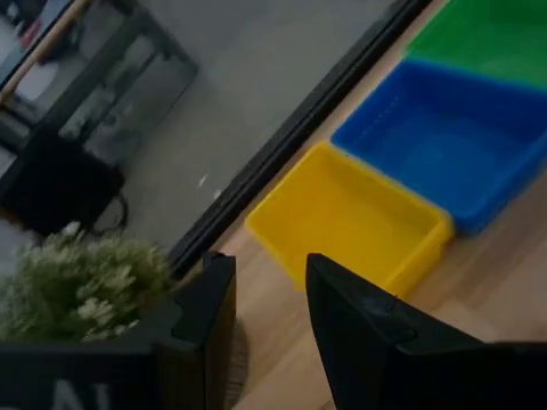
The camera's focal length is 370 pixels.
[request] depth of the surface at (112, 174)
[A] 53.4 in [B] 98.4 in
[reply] B
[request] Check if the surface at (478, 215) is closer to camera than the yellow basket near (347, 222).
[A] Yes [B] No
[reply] A
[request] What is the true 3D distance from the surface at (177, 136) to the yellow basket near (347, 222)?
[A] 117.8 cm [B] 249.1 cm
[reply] B
